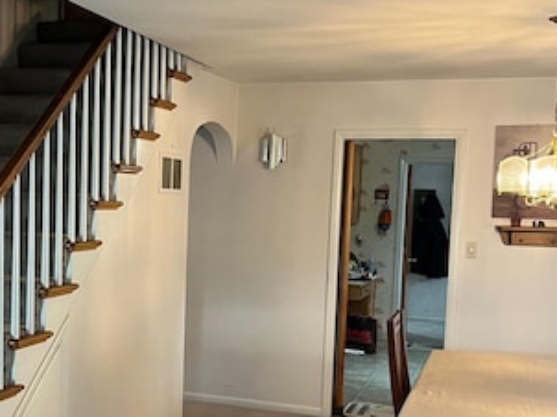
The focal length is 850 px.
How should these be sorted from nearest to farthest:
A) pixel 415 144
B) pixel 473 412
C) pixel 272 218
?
pixel 473 412
pixel 272 218
pixel 415 144

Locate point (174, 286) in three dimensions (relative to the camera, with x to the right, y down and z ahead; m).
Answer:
(-0.62, 0.47, 5.06)

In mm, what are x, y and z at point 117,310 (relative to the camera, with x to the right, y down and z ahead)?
(-822, 522, 4265)

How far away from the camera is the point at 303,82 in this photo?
5.96 metres

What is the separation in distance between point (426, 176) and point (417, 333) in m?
1.84

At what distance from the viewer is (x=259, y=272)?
6.12m

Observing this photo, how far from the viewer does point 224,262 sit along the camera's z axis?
6188 millimetres

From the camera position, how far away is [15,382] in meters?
3.29

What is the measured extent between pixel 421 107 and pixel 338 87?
1.87 feet

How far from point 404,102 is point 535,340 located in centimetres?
175

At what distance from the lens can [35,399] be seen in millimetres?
3493

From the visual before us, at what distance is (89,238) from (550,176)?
2.08 metres

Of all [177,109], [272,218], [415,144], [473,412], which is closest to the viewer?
[473,412]

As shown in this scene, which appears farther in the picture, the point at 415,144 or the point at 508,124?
the point at 415,144

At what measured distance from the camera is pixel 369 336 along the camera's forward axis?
28.2 ft

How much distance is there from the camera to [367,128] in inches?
232

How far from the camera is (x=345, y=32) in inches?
163

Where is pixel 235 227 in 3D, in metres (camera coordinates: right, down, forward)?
(-0.32, 0.14, 6.16)

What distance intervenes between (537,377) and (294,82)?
2644mm

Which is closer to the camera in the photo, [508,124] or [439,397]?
[439,397]

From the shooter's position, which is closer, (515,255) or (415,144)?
(515,255)

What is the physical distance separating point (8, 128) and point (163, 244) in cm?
108

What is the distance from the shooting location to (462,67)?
523cm
